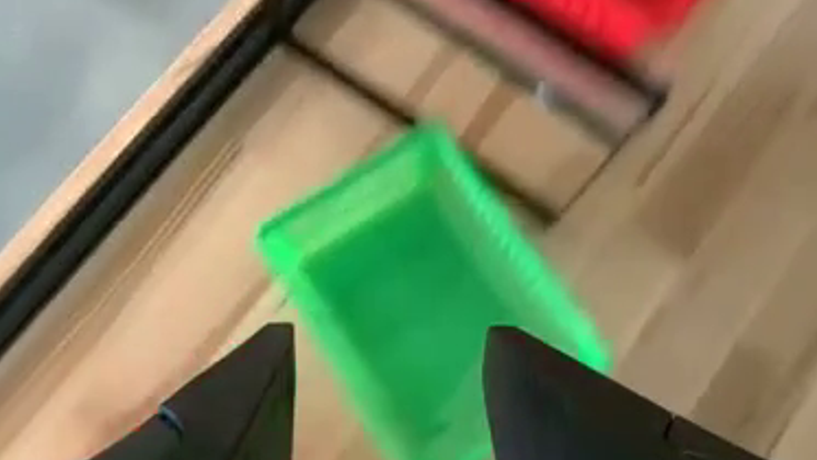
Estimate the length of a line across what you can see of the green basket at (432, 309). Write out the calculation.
Real span ≈ 12.6 cm
Edges: (331, 371), (531, 241)
Apparent span = √((531 - 331)² + (371 - 241)²) = 239 px
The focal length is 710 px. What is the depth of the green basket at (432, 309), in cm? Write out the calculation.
Depth = focal length · real span / apparent span = 710 · 12.6 / 239 = 37.4 cm
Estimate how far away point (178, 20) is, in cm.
137.4
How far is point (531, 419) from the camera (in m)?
0.087
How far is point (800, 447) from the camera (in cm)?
37.0
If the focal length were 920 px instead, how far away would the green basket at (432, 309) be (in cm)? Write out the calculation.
Depth = focal length · real span / apparent span = 920 · 12.6 / 239 = 48.5 cm
